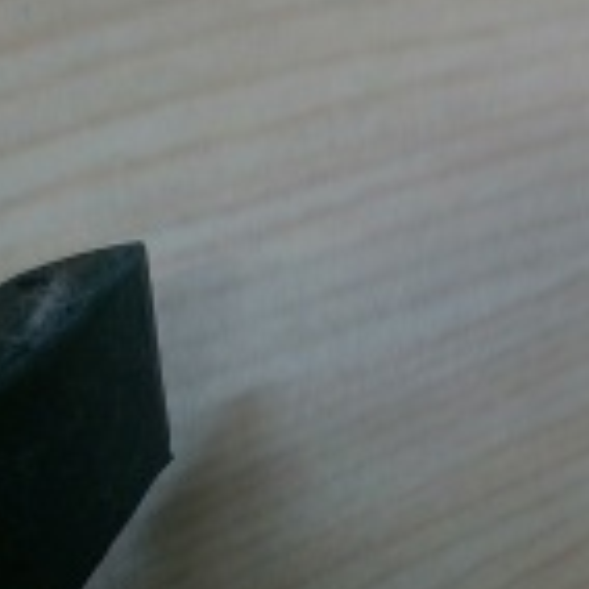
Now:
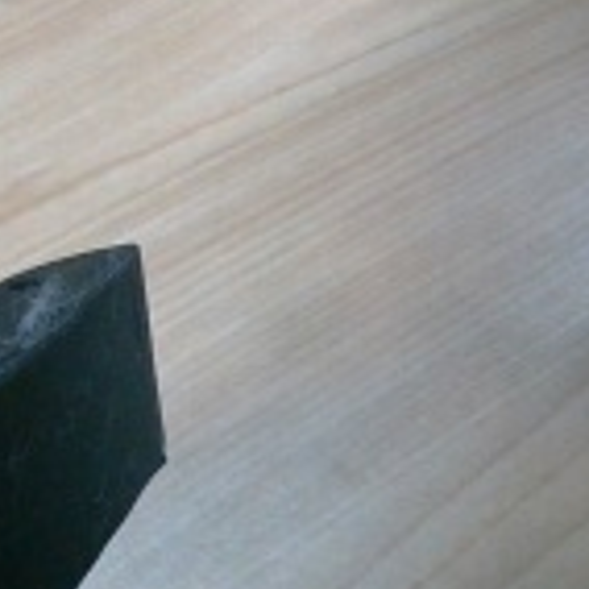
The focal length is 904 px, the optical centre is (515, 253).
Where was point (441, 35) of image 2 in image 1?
out of view
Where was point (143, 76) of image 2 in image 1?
out of view
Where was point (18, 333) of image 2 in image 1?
on the gripper
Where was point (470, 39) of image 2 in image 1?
out of view
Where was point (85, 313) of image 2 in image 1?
on the gripper
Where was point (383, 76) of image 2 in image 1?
out of view
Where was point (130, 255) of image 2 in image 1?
on the gripper
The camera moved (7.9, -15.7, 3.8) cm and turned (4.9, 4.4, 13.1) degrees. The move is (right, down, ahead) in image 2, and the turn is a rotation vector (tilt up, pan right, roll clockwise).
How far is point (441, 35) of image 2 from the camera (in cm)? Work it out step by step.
Same point in image 1: out of view, so can't triangulate
Depth ≈ 19.6 cm
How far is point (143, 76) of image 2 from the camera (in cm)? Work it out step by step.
Same point in image 1: out of view, so can't triangulate
Depth ≈ 19.3 cm
